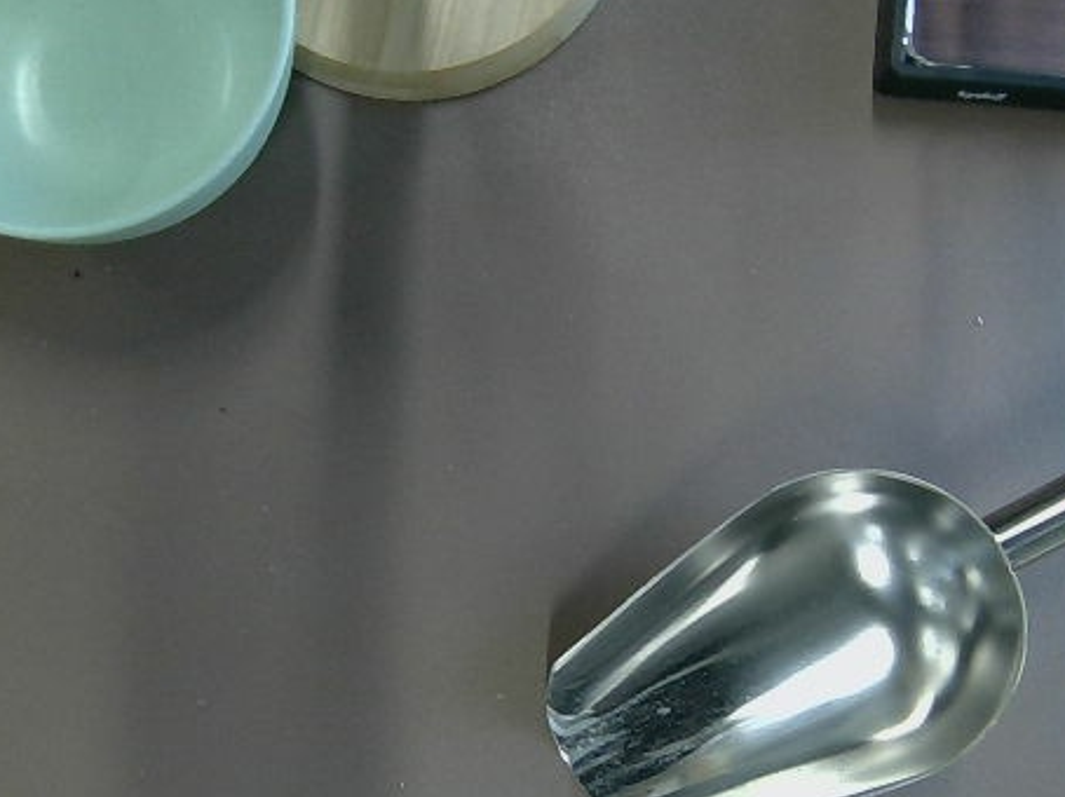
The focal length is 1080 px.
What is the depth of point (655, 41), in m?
0.362
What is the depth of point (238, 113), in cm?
33.9
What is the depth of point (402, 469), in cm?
35.9
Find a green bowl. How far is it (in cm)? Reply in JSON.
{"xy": [55, 85], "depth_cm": 34.7}
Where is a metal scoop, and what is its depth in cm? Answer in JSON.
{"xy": [796, 657], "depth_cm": 33.4}
